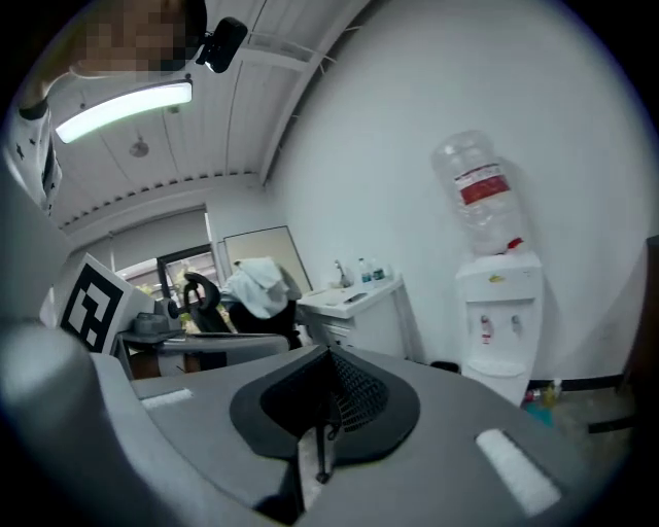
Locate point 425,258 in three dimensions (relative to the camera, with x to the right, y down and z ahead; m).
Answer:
(0.518, -0.030, 0.769)

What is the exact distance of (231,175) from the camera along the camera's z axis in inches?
71.42

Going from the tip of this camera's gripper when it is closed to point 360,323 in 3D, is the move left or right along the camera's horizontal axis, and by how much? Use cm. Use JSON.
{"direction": "right", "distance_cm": 16.4}

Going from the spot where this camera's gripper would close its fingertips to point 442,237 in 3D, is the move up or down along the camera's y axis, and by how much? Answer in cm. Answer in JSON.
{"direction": "up", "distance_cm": 18.7}

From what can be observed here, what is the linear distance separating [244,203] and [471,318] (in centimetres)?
244.2

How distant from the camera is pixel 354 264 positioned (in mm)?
1232

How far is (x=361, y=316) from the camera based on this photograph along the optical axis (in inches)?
30.51

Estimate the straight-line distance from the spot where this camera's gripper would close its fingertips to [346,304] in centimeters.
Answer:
68.7

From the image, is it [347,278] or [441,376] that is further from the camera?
[347,278]

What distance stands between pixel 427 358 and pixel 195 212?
291.8 centimetres

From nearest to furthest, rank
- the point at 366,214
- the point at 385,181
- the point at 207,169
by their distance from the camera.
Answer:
1. the point at 385,181
2. the point at 366,214
3. the point at 207,169

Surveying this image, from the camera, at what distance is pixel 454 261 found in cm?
64.6

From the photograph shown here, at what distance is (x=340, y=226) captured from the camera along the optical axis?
1245 millimetres

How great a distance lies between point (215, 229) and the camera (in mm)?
1657

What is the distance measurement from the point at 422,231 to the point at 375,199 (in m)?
0.360

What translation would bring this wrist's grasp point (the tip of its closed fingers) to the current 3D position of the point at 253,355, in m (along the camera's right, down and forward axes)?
(-0.056, 0.022, 0.003)

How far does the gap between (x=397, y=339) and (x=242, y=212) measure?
2212 mm

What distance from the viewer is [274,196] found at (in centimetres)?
206.4

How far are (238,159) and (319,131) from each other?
1.244m

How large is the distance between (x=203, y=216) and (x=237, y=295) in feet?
5.756

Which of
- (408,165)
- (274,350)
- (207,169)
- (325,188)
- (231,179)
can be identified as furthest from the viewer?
(231,179)

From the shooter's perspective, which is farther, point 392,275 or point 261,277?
point 392,275

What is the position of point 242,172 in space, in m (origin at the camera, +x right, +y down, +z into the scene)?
(-1.280, -1.340, 1.893)

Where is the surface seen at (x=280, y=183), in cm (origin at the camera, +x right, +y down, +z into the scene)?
(-65.6, -106.1, 185.9)

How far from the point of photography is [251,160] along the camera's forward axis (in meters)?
1.755

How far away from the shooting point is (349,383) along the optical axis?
7.8 cm

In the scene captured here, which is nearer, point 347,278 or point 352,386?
point 352,386
